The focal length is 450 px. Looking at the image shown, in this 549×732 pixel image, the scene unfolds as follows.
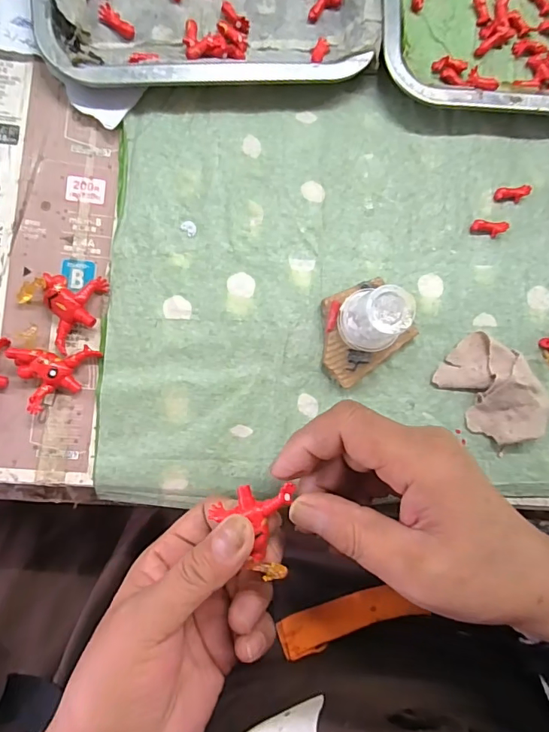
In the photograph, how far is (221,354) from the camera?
283mm

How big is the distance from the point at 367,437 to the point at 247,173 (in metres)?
0.192

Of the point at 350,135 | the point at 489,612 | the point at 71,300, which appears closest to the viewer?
the point at 489,612

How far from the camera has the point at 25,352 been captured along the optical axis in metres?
0.259

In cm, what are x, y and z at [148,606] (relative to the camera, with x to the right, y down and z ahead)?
(-5.7, 10.9, 20.3)

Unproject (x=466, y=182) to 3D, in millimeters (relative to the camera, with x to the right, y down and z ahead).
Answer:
(132, -126, 310)

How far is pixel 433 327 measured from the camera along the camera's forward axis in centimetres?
29.9

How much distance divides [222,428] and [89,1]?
0.282m

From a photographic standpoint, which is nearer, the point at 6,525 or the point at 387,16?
the point at 387,16

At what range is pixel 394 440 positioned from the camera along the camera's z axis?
0.199 m

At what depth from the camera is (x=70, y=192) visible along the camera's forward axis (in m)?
0.282

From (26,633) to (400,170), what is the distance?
46.5 cm

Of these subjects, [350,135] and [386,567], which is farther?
[350,135]

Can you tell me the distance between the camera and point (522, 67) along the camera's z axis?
318mm

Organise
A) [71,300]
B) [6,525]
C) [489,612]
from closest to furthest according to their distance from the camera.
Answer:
1. [489,612]
2. [71,300]
3. [6,525]

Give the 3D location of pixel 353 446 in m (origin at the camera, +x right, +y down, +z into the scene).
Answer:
(0.036, 0.037, 0.204)

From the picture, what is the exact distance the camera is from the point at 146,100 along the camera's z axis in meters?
0.289

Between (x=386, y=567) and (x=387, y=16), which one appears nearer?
(x=386, y=567)

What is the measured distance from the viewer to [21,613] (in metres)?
0.380

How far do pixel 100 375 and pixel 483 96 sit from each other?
11.97 inches

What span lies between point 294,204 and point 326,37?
0.382ft

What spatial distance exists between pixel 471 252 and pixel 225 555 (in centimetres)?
24.7

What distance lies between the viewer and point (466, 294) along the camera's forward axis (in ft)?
0.994
